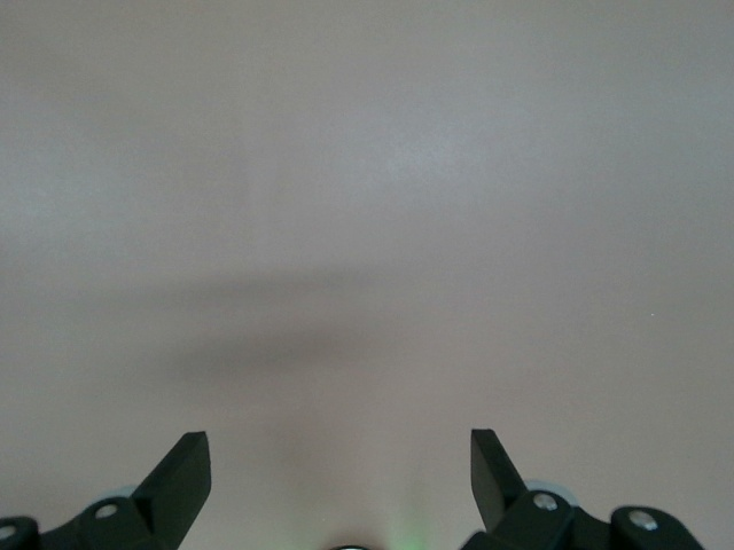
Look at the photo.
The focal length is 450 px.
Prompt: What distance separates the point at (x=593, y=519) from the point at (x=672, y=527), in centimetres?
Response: My estimate is 1.6 cm.

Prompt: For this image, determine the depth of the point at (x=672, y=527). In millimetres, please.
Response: The point at (x=672, y=527) sits about 92 mm away.

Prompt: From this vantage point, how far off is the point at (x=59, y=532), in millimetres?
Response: 98 mm.

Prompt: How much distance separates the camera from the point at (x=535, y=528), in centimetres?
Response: About 9.1 cm from the camera.

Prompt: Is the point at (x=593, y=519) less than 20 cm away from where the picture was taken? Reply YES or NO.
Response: YES

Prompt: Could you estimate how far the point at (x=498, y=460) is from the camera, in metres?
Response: The point at (x=498, y=460) sits about 0.126 m away.

